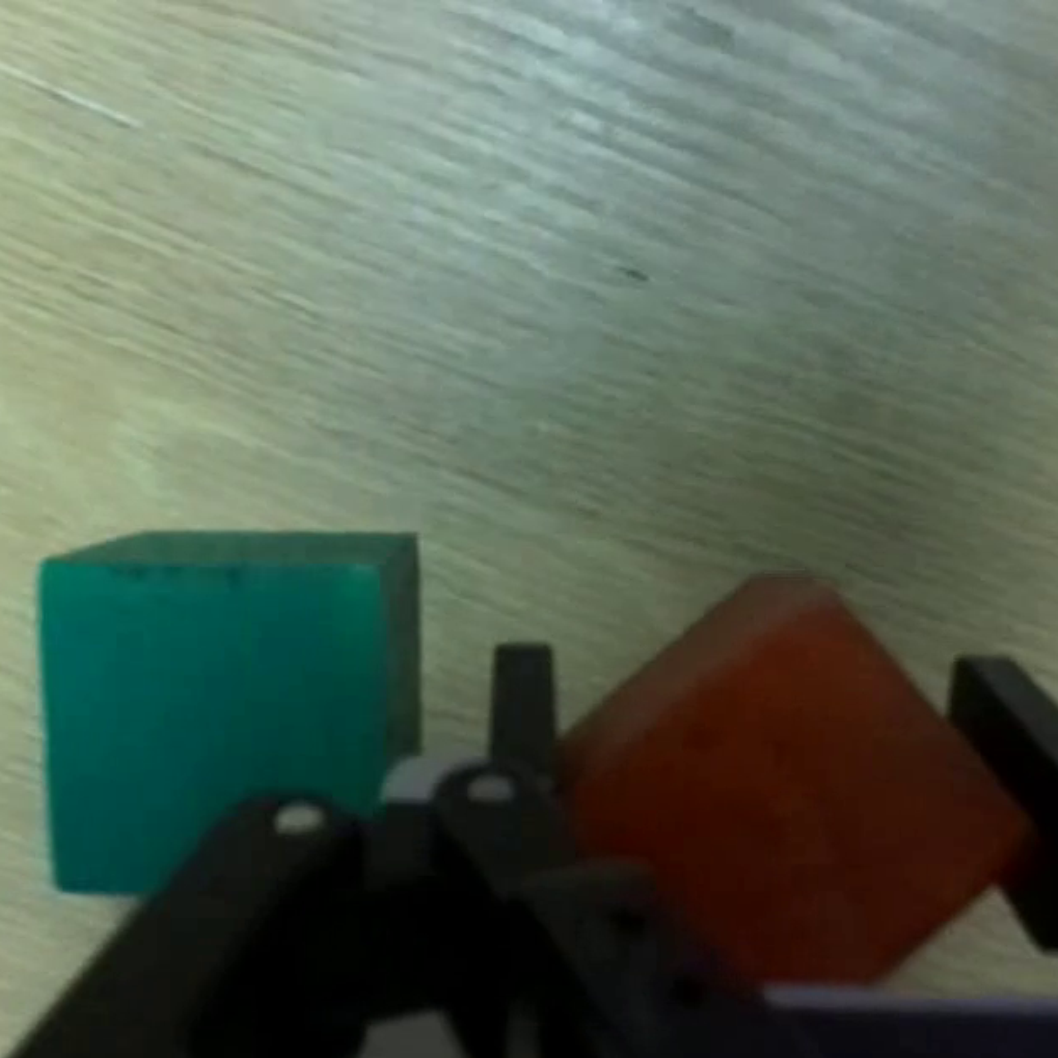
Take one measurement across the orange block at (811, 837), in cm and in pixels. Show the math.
Physical size ~ 4.5 cm
Edge pixels: (657, 657), (911, 953)
Apparent size = sqrt((911 - 657)**2 + (953 - 657)**2) = 390 px
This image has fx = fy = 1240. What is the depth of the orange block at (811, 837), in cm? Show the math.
Depth = focal length * physical size / apparent size = 1240 * 4.5 / 390 = 14.3 cm
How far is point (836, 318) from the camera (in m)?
0.21
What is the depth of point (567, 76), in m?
0.21
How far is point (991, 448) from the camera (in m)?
0.21
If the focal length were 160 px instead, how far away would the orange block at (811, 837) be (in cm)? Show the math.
Depth = focal length * physical size / apparent size = 160 * 4.5 / 390 = 1.8 cm
